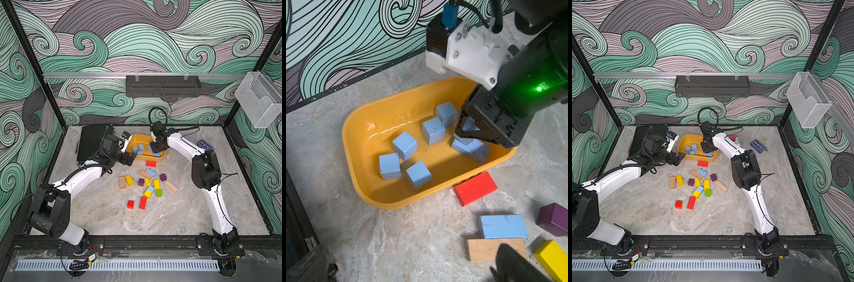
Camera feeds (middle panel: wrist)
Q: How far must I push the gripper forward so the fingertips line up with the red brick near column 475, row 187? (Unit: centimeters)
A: Roughly 15.0 centimeters ahead of the tips.
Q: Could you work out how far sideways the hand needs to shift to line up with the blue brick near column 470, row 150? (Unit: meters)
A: About 0.101 meters to the right, I think.
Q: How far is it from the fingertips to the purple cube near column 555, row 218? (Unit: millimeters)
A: Approximately 236 millimeters.
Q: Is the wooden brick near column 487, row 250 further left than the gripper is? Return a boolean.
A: False
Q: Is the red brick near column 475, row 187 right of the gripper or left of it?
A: Right, that's it.
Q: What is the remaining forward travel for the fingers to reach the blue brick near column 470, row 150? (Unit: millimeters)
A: Approximately 197 millimeters.
